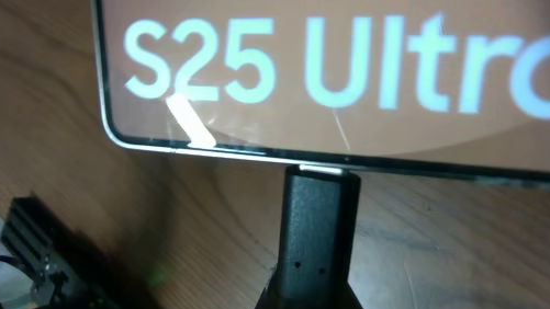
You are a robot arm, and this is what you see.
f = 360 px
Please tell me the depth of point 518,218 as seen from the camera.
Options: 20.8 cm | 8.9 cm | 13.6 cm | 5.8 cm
20.8 cm
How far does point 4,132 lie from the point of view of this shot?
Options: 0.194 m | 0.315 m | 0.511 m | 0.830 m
0.511 m
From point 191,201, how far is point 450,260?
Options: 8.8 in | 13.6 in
8.8 in
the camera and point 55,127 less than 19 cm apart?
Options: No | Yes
No
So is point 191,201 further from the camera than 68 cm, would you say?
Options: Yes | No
No
